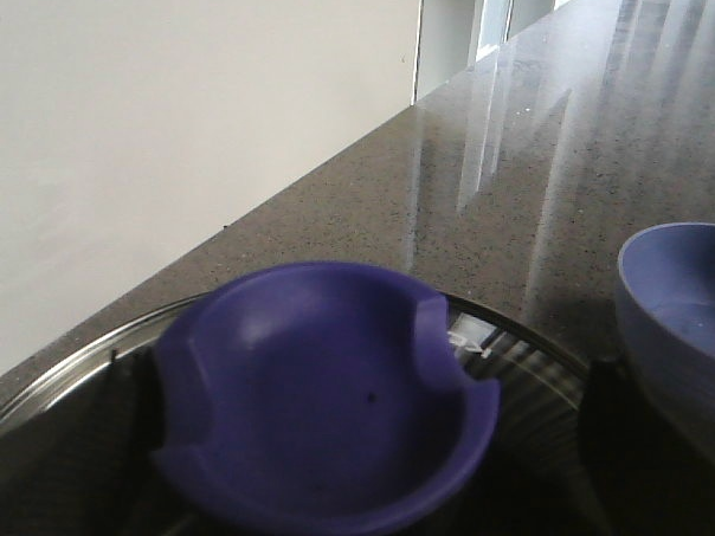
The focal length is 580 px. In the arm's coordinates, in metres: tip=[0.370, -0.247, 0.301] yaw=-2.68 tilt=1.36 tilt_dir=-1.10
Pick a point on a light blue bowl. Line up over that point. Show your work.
Light blue bowl: pixel (688, 275)
Where the gripper would land: (377, 394)
Error right in the picture ≈ 0.212 m
Error up in the picture ≈ 0.242 m
Picture right, in the arm's axes = (cos(yaw), sin(yaw)) = (cos(-2.68), sin(-2.68)) = (-0.895, -0.445)
Picture up, in the arm's axes = (-sin(yaw), cos(yaw)) = (0.445, -0.895)
Move = error right × picture right + error up × picture up = 0.212 × (-0.895, -0.445) + 0.242 × (0.445, -0.895) = (-0.082, -0.311) m
Target = tip + move = (0.370, -0.247) + (-0.082, -0.311) = (0.288, -0.558) m
Length of the move = √((-0.082)² + (-0.311)²) = 0.322 m
Lined up to begin with (within 0.02 m)? 0.322 ≥ 0.02, so no
